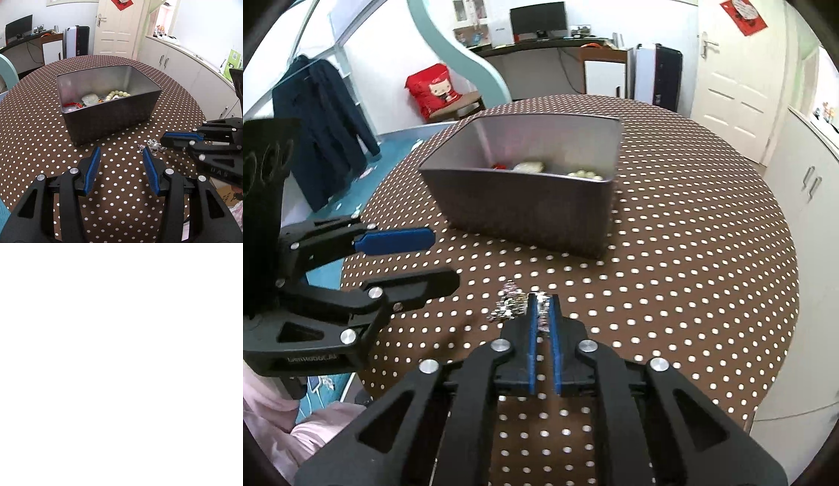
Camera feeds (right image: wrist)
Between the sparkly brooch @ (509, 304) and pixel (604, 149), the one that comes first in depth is the sparkly brooch @ (509, 304).
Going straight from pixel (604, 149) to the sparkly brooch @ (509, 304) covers 150mm.
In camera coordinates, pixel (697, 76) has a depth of 1145mm.
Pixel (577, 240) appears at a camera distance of 154mm.
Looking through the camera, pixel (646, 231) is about 174mm away.
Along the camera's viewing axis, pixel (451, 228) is 203mm out.
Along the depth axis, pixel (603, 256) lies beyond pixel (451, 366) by 95mm.
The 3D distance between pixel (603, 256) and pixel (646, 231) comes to 46mm.
